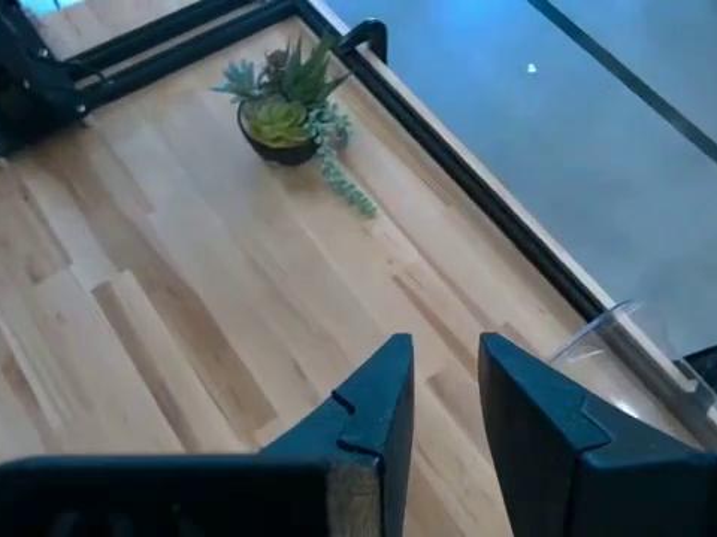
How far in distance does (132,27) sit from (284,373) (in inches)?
20.76

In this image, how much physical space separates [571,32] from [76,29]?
1.781 metres

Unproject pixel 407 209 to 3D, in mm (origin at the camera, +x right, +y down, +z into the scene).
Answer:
(59, -70, 575)

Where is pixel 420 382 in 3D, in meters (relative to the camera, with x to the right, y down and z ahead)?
(0.065, 0.118, 0.497)

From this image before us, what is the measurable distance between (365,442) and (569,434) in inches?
1.03

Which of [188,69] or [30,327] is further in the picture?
[188,69]

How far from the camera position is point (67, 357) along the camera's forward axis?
1.699ft

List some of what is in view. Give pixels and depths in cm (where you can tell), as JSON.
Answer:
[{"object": "basket", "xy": [608, 331]}, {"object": "plant", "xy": [284, 111], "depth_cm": 53.7}]

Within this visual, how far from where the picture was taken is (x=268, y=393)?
49.8 cm

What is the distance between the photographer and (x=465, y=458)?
0.467 meters

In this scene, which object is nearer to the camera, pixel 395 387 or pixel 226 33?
pixel 395 387

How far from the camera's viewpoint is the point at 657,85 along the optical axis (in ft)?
5.670

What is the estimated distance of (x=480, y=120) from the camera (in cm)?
167.2

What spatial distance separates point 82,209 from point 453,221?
426mm

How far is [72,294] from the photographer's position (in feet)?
1.785

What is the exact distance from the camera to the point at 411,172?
1.954 feet

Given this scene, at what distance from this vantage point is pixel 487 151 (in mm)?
1620

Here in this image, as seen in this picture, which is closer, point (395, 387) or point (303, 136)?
point (395, 387)
